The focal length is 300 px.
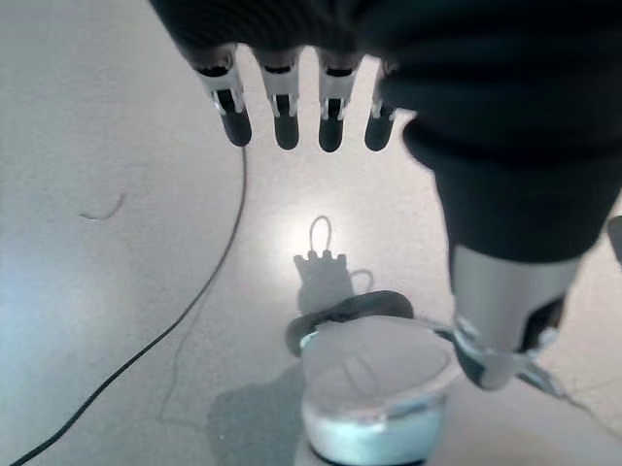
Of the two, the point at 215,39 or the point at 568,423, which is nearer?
the point at 215,39

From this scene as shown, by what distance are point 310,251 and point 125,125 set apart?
38.9 centimetres

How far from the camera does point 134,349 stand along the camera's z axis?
460 mm

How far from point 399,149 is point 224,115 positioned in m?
0.421

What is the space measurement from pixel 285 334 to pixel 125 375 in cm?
24.4

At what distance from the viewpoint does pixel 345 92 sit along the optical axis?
0.170 m

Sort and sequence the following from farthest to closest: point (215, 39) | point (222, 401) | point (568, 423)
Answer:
point (222, 401)
point (568, 423)
point (215, 39)

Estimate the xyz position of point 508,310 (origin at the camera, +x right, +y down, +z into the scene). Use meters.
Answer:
(0.049, 0.015, 0.079)

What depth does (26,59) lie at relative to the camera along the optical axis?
558mm

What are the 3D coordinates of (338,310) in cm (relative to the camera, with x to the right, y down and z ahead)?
(3.2, 9.0, 46.0)

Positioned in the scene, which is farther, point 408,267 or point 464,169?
point 408,267

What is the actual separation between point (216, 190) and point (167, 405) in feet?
1.100

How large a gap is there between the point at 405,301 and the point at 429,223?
133mm

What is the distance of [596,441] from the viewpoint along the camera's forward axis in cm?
14.4

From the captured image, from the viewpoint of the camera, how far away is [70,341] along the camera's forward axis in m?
0.465

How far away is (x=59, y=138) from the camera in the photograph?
52.5cm

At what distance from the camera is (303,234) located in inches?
19.23

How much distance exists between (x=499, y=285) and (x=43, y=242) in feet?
2.105

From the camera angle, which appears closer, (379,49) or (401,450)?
(379,49)

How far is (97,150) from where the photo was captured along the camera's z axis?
0.519 meters

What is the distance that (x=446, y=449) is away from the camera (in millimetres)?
150

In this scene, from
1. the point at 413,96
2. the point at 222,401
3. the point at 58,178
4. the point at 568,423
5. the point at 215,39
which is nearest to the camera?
the point at 413,96

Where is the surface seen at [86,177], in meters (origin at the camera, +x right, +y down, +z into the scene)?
(-0.385, -0.123, 0.510)
